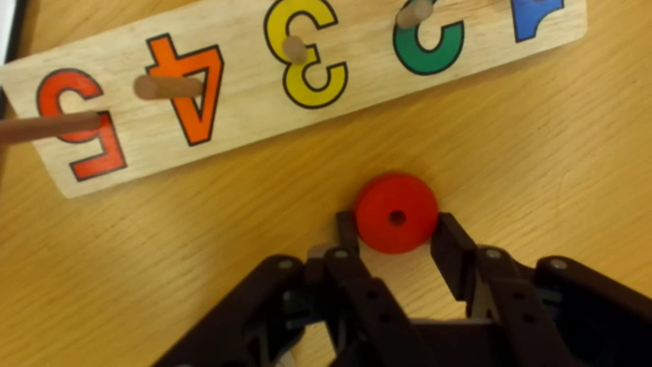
depth reading for the peg board at [244, 76] - 140 mm
the spot at pixel [519, 202] distance from lens - 174 mm
distance the peg board at [244, 76] to the spot at pixel [66, 58] - 64 mm
the spot at pixel [346, 194] range from camera - 168 mm
distance from camera to the spot at pixel [66, 58] - 136 mm
